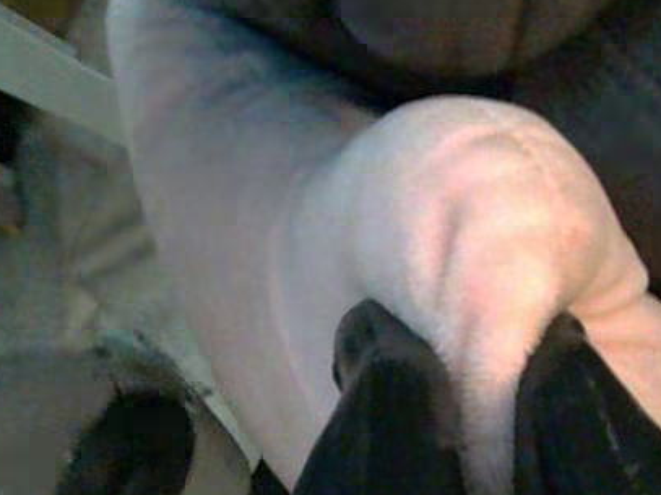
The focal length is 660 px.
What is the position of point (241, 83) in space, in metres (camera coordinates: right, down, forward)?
(-0.032, -0.060, 0.250)

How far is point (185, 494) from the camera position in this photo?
1.187 feet

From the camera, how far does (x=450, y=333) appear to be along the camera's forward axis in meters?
0.08

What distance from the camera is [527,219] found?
85 millimetres

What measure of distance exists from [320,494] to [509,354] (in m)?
0.03

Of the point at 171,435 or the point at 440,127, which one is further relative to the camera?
the point at 171,435

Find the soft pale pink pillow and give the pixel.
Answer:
(410, 257)

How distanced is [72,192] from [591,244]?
88.6 centimetres

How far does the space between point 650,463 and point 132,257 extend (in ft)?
2.69

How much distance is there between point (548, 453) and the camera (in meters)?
0.06

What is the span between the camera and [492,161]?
0.09m

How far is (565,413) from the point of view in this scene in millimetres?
65

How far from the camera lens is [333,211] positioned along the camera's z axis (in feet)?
0.39

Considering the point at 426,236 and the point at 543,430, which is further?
the point at 426,236

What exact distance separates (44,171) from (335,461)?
3.115 ft

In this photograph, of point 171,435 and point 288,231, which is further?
point 171,435

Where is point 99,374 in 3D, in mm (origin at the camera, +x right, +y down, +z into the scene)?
(-105, 58, 309)

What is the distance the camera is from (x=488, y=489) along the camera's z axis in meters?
0.07
